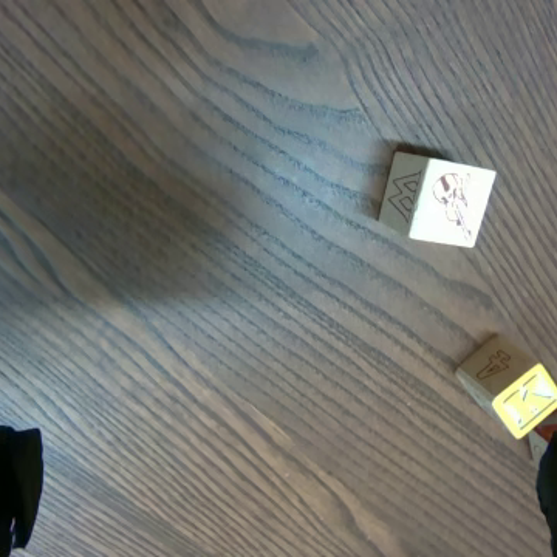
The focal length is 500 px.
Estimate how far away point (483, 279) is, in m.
0.24
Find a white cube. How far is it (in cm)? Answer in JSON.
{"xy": [435, 200], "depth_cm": 18.7}
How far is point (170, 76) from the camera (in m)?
0.18
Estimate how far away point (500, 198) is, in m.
0.23
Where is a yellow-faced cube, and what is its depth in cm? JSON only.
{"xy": [505, 378], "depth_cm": 22.8}
